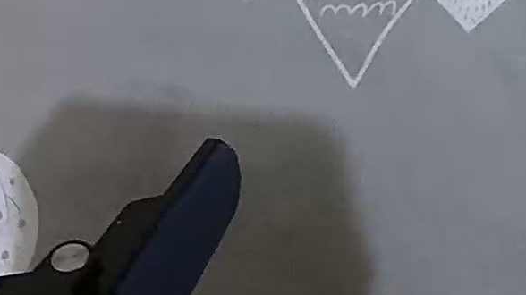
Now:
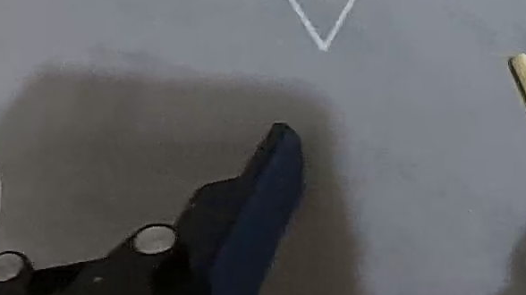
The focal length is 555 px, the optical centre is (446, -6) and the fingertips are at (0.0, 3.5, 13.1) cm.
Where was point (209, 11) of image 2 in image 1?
[241, 48]
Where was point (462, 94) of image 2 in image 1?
[486, 127]
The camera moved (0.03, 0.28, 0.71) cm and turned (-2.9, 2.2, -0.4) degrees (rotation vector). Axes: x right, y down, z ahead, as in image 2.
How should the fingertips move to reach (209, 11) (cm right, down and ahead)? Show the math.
Match in image 1: (241, 48)
Lens distortion: too large to triangulate
Estimated depth ≈ 14.3 cm
Right of the camera ≈ -6.5 cm
Down from the camera ≈ 0.4 cm
From the fingertips = (right, down, depth) − fingertips = (-6.5, 0.4, 14.3) − (0.0, 3.5, 13.1) = (-6.5, -3.1, 1.2) cm
Is that point where the fingertips would close? no
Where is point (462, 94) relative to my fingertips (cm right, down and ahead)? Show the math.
Match in image 1: (486, 127)
Lens distortion: small
Without the rotation = (486, 127) rotated by (2.9, -2.2, 0.4) degrees = (463, 98)
Disparity in y = 98 − 94 = 4 px, too small to triangulate
Estimated depth ≈ 13.2 cm
Right of the camera = (x − centre x) × depth ÷ focal length = (462 − 446) × 13.2 ÷ 555 = 0.4 cm
Down from the camera = (y − centre y) × depth ÷ focal length = (94 − (-6)) × 13.2 ÷ 555 = 2.4 cm
From the fingertips = (right, down, depth) − fingertips = (0.4, 2.4, 13.2) − (0.0, 3.5, 13.1) = (0.4, -1.1, 0.1) cm
Is that point where the fingertips would close? maybe
